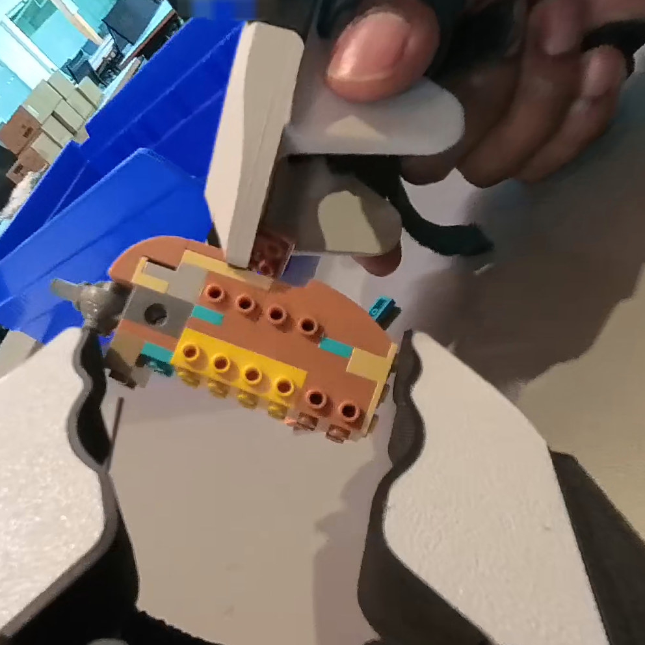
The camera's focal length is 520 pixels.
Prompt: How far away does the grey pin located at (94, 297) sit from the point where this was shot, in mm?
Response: 130 millimeters

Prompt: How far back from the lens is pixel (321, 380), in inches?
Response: 4.9 inches

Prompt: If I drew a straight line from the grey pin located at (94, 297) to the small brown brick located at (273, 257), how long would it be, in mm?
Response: 48 millimeters

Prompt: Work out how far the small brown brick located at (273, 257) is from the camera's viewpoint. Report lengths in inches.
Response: 5.5 inches

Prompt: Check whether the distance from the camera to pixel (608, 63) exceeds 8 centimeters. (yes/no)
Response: yes

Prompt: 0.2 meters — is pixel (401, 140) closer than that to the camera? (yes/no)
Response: yes

